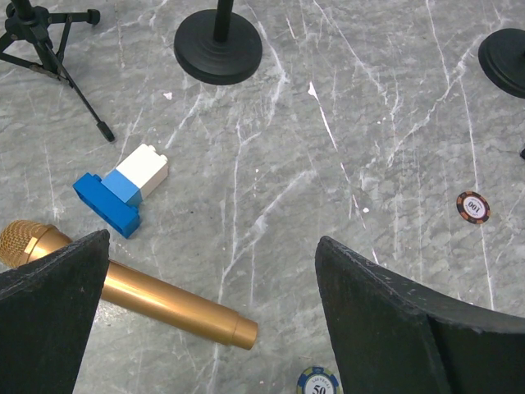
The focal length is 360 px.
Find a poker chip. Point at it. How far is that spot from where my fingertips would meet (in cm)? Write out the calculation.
Where the fingertips would meet: at (211, 240), depth ≈ 14.9 cm
Poker chip: at (472, 204), depth ≈ 40.7 cm
Forward = object depth − fingertip depth = 40.7 − 14.9 = 25.8 cm
Right of the fingertips ≈ 29.2 cm
Down from the fingertips ≈ -1.1 cm
Distance = √(forward² + right² + down²) = √(25.8² + 29.2² + (-1.1)²) = 39.0 cm
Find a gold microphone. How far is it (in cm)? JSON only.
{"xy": [30, 240], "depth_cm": 28.8}
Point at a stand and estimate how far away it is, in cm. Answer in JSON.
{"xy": [518, 57], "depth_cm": 48.6}
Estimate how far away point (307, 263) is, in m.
0.360
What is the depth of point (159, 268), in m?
0.340
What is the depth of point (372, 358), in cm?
9.1
